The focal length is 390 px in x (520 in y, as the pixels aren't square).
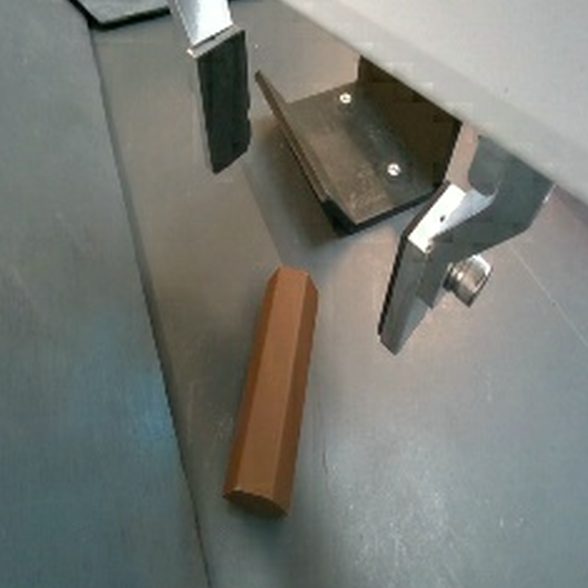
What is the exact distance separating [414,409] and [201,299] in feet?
0.467

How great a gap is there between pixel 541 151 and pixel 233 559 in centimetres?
18.3

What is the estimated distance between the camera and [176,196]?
0.979 ft

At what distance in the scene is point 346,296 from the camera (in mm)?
260

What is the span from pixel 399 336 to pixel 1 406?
15.3cm

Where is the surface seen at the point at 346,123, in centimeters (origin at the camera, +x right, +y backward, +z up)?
(4.4, -33.1, 10.7)

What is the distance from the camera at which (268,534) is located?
193 mm

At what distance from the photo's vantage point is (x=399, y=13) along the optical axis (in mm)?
70

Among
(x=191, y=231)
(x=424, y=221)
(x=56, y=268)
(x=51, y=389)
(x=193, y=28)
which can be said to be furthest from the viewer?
(x=191, y=231)

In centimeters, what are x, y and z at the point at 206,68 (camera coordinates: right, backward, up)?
(-3.3, -14.7, 6.4)

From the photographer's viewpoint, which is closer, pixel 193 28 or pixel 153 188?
pixel 193 28

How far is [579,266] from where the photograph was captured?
277 millimetres

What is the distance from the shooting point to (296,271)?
0.757ft

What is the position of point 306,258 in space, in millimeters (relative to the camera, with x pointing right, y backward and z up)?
(9, -274, 18)

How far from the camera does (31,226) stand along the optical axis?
0.208m

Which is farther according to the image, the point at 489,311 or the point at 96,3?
the point at 96,3

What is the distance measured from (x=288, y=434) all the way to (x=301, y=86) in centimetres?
26.4

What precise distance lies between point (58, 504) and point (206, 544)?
7.2cm

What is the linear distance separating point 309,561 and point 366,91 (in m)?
0.288

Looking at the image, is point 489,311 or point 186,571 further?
point 489,311

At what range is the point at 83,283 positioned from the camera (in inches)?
8.36

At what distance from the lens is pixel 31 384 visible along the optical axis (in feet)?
0.535

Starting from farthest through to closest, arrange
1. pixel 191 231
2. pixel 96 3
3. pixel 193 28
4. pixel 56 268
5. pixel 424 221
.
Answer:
pixel 96 3
pixel 191 231
pixel 56 268
pixel 193 28
pixel 424 221
